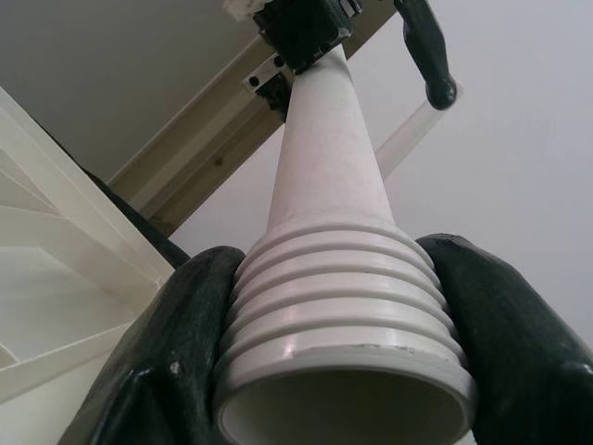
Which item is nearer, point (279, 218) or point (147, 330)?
point (147, 330)

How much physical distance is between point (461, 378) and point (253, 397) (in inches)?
1.47

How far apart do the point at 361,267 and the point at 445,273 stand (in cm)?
2.1

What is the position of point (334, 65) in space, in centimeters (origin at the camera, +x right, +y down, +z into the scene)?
(1.8, -7.0, 17.3)

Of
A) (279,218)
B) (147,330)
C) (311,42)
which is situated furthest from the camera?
(311,42)

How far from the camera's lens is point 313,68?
0.560 ft

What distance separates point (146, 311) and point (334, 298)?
0.108 feet

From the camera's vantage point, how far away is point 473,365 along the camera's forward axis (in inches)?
2.48

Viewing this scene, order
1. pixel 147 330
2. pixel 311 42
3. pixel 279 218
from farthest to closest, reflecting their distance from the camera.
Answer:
pixel 311 42 > pixel 279 218 > pixel 147 330

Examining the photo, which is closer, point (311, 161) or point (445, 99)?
point (311, 161)

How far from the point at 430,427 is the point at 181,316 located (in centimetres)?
4.9

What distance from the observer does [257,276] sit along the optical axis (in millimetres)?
70

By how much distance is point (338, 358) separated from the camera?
0.178 ft

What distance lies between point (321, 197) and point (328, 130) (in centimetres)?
3.4

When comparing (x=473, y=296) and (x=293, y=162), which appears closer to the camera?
(x=473, y=296)

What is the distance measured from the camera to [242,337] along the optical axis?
0.063m

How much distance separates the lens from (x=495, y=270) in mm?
68

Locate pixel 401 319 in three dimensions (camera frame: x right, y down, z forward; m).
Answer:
(0.016, 0.016, 0.058)

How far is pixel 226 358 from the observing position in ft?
0.200

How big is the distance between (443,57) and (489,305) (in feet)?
0.537

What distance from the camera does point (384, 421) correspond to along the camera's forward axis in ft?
0.234

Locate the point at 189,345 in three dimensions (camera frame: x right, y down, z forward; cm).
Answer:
(-1.7, 2.0, 6.0)

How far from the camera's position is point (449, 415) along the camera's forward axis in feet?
0.214
